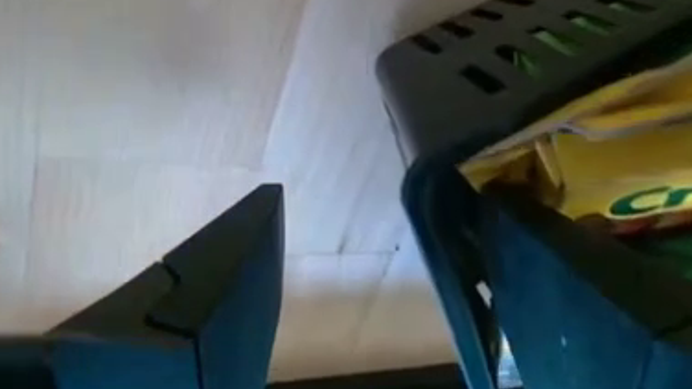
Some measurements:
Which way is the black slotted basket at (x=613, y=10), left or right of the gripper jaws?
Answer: right
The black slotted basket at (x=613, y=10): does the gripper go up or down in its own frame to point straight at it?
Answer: up
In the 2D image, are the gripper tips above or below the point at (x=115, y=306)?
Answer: above
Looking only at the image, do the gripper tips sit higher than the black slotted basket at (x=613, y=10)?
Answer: no
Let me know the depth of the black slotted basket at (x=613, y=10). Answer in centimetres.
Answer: 10.3 centimetres
